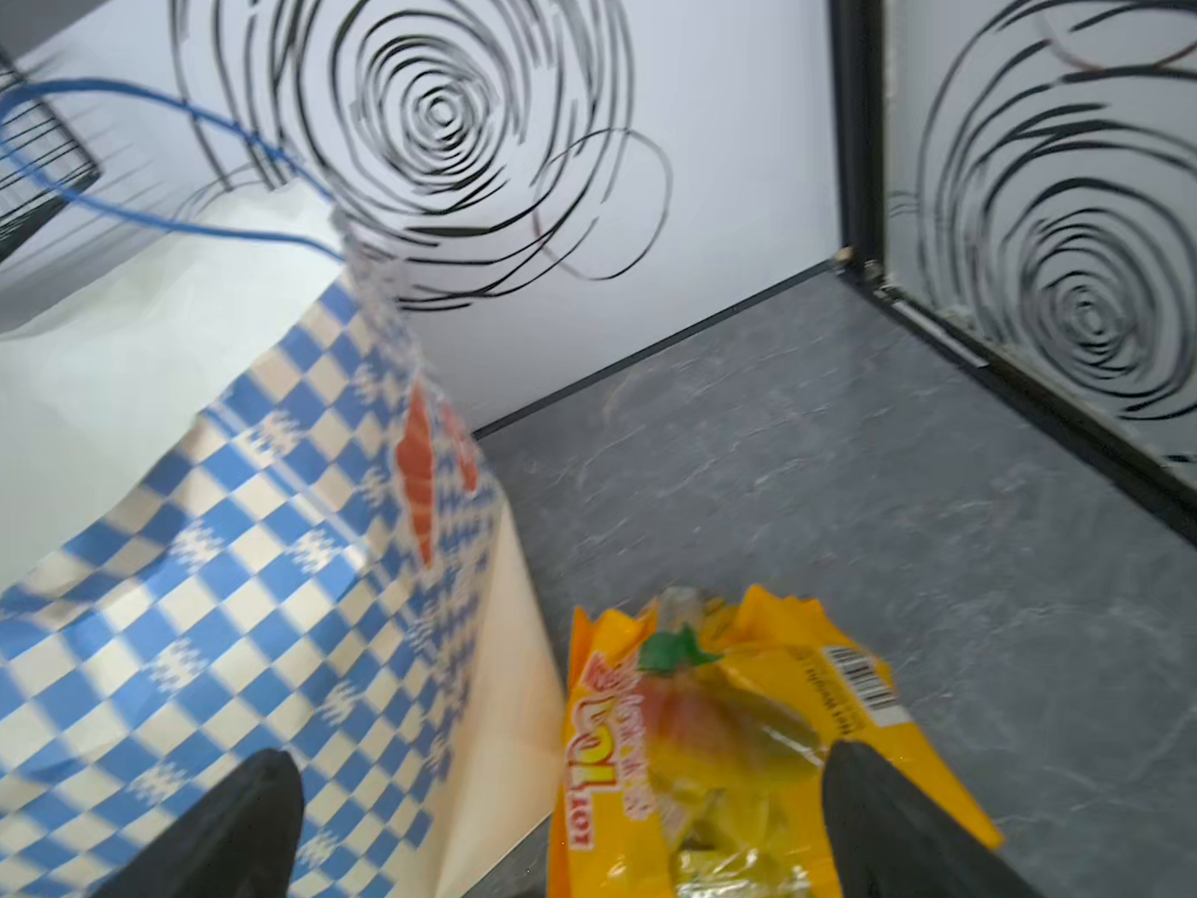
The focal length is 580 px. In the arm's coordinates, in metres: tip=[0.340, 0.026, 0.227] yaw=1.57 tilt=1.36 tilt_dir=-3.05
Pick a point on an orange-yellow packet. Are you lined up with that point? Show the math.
Orange-yellow packet: pixel (689, 842)
Spot straight below the gripper: below the picture
Gap right in the picture: about -0.010 m
Gap up in the picture: about 0.036 m
Picture right, in the arm's axes = (cos(yaw), sin(yaw)) = (cos(1.57), sin(1.57)) = (0.001, 1.000)
Picture up, in the arm's axes = (-sin(yaw), cos(yaw)) = (-1.000, 0.001)
Move = gap right * picture right + gap up * picture up = -0.010 * (0.001, 1.000) + 0.036 * (-1.000, 0.001) = (-0.036, -0.010) m
Goal = tip + move = (0.340, 0.026) + (-0.036, -0.010) = (0.304, 0.016) m
Length of the move = sqrt((-0.036)^2 + (-0.010)^2) = 0.037 m
Lined up (within 0.02 m)? 0.037 >= 0.02, so no
